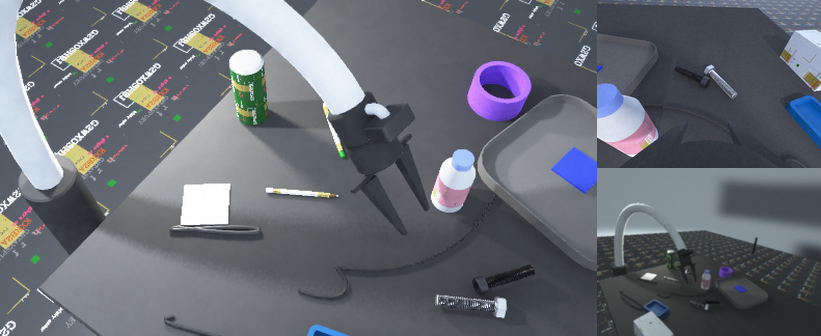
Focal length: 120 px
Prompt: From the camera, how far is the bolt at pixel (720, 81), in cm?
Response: About 26.1 cm.

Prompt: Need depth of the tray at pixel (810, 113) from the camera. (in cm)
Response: About 23.9 cm.

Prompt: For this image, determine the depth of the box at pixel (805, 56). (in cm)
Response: About 29.2 cm.

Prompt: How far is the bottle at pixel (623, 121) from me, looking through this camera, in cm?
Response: About 12.1 cm.

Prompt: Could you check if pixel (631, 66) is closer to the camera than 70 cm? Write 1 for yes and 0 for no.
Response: 1

